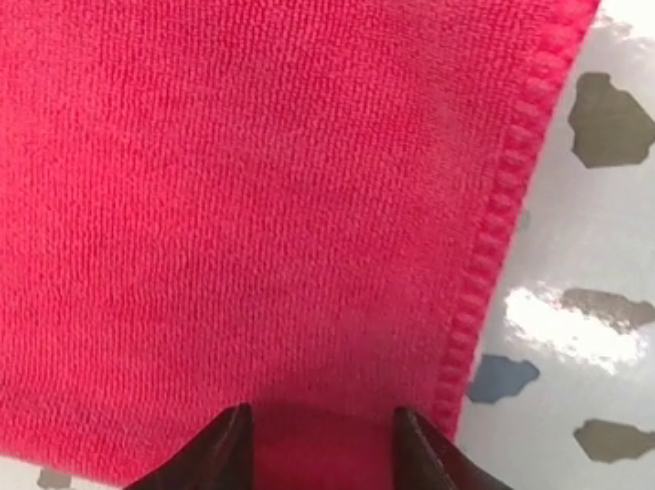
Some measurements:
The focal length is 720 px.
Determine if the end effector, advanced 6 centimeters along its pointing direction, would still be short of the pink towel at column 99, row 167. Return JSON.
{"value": false}
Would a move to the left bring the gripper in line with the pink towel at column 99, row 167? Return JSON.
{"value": true}
